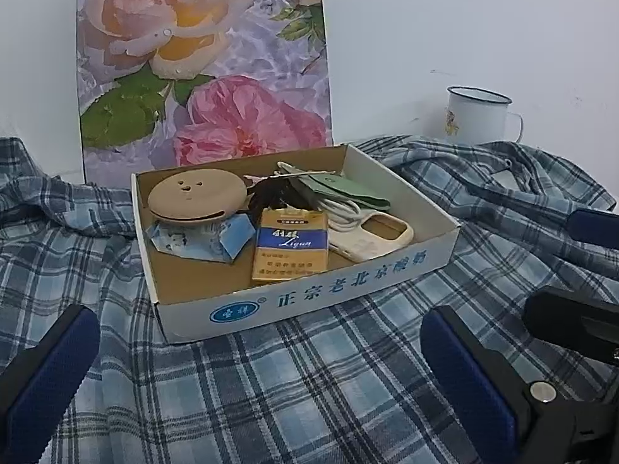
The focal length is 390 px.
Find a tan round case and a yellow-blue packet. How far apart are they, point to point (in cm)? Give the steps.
Tan round case: at (194, 196), depth ≈ 32.4 cm
Yellow-blue packet: at (288, 242), depth ≈ 30.4 cm
Offset in the image plane ≈ 8.5 cm
Depth offset = 32.4 − 30.4 = 2.0 cm
Total distance = √(offset in the image plane² + depth offset²) = √(8.5² + 2.0²) = 8.7 cm
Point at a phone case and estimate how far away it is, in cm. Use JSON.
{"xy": [378, 236], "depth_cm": 31.9}
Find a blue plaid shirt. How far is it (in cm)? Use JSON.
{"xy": [249, 408], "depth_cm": 19.1}
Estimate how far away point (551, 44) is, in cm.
63.3
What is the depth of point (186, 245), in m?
0.314
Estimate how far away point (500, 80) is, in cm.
63.0
